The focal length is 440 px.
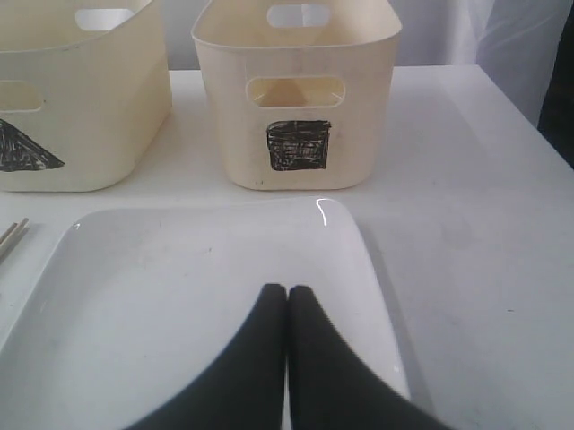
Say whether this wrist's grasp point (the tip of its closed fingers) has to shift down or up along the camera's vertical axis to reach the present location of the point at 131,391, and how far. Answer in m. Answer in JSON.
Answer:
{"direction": "down", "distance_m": 0.091}

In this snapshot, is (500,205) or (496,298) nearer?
(496,298)

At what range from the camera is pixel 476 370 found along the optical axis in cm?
28.2

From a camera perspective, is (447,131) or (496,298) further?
(447,131)

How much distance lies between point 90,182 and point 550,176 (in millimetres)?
466

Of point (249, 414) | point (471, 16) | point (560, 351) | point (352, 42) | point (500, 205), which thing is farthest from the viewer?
point (471, 16)

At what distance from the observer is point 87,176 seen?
0.45 m

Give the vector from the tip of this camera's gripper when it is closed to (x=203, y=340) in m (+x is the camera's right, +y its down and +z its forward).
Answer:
(-0.057, 0.068, 0.186)

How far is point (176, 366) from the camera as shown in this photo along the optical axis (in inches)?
11.47

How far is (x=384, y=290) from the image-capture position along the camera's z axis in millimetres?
338

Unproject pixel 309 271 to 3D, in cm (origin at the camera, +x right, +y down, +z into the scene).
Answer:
(1.9, 6.1, 35.4)

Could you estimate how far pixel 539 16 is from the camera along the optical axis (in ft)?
2.19

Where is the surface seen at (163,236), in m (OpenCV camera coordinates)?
(-0.109, 0.037, 0.394)

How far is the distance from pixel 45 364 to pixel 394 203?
0.31 metres

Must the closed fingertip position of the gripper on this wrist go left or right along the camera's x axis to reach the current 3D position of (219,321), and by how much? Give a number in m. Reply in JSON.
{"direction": "left", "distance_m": 0.047}

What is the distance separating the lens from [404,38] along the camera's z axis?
761 mm

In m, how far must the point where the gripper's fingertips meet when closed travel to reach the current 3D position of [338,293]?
0.22

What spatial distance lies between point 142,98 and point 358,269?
311 millimetres

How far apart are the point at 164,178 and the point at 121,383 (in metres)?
0.24

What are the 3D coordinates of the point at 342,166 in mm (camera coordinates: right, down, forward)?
(53, -28, 417)

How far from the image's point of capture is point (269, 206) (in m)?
0.41

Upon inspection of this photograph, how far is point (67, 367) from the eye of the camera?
0.967ft

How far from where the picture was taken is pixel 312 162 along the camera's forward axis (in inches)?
16.15

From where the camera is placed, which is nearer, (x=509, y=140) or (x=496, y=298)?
(x=496, y=298)

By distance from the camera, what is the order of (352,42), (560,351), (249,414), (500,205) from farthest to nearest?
(352,42)
(500,205)
(560,351)
(249,414)

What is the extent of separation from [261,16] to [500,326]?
1.398 feet
